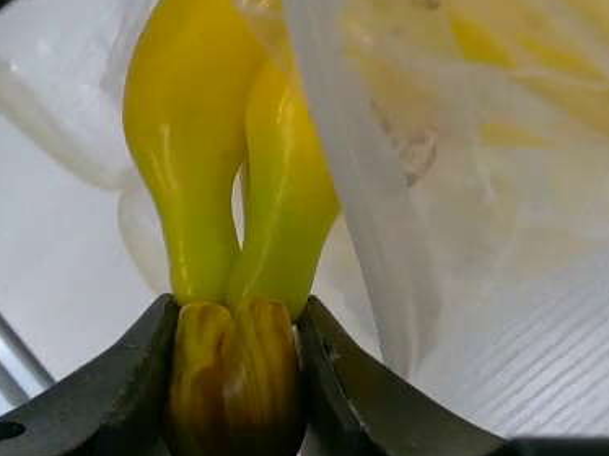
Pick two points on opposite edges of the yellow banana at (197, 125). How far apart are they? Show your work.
Physical size ≈ 2.5 cm
Endpoints: (124, 116), (244, 132)
Size in the image = √((244 − 124)² + (132 − 116)²) = 121 px
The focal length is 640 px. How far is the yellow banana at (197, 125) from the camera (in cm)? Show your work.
Depth = focal length × physical size / size in the image = 640 × 2.5 / 121 = 13.2 cm
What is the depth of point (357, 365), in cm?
10.0
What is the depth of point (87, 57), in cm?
27.7
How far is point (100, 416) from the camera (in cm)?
8.0
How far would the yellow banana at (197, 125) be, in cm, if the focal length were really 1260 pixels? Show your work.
Depth = focal length × physical size / size in the image = 1260 × 2.5 / 121 = 26.0 cm
